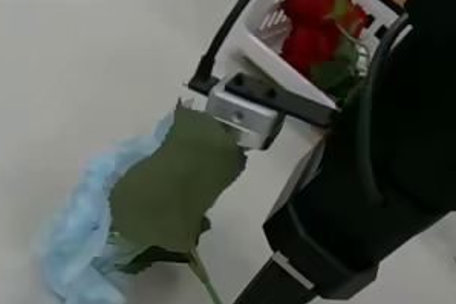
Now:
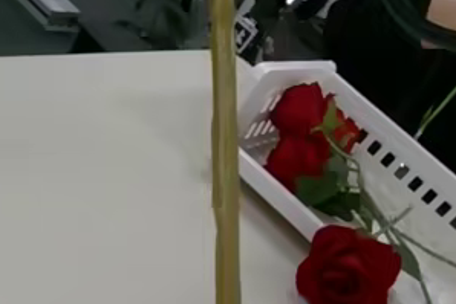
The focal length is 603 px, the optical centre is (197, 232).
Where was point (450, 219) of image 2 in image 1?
hidden
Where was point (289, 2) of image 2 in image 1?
out of view
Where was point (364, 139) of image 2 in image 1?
[372, 24]
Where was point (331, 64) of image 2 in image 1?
out of view
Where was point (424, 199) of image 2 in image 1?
hidden
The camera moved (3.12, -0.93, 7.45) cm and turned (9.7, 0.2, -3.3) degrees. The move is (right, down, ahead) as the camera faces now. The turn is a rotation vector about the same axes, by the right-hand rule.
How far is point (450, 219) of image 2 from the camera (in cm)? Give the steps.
Match in image 1: hidden, so can't triangulate
Depth by eye ≈ 80.7 cm
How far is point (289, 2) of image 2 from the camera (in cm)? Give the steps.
Match in image 1: out of view, so can't triangulate
Depth by eye ≈ 196.5 cm
